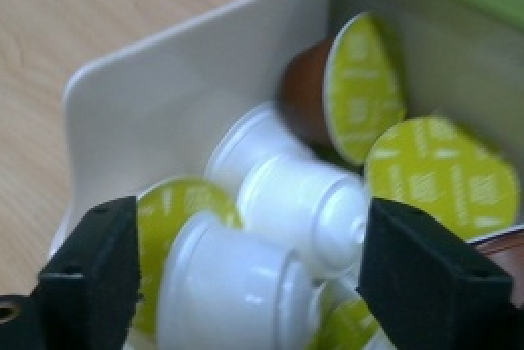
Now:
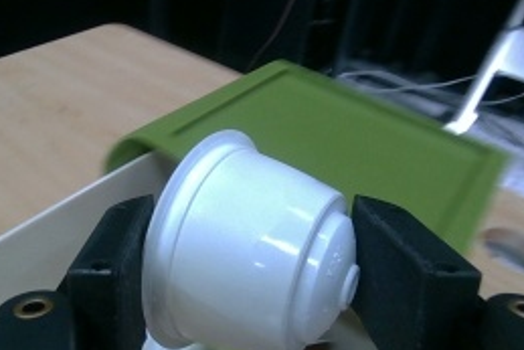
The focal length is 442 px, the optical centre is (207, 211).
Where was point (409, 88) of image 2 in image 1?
hidden
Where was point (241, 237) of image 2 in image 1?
moved
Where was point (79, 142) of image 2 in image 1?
[168, 7]
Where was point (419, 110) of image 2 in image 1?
hidden
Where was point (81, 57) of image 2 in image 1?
out of view
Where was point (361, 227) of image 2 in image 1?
on the gripper
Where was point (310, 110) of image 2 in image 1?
out of view
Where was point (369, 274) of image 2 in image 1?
on the gripper
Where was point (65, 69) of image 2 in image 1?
out of view
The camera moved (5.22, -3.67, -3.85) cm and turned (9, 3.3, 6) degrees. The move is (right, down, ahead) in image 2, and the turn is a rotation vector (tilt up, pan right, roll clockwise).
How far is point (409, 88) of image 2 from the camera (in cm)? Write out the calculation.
Same point in image 1: hidden, so can't triangulate
Depth by eye ≈ 193.2 cm
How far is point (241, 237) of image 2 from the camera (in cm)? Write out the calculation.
Same point in image 1: it moved, so can't triangulate
Depth by eye ≈ 8.5 cm
